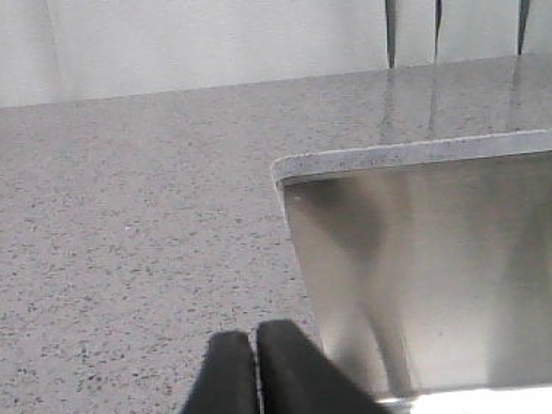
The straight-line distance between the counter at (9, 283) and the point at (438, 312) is 33.0 cm.
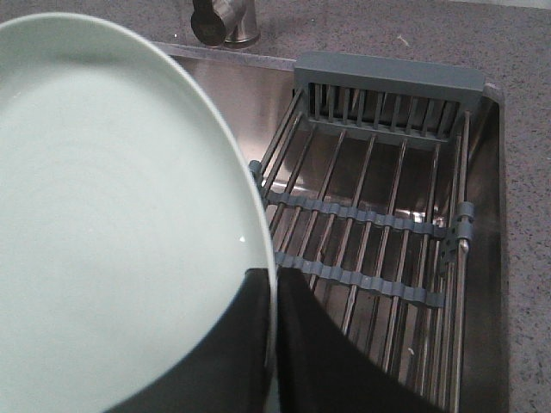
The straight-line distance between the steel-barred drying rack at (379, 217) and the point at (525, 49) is 26.1 cm.
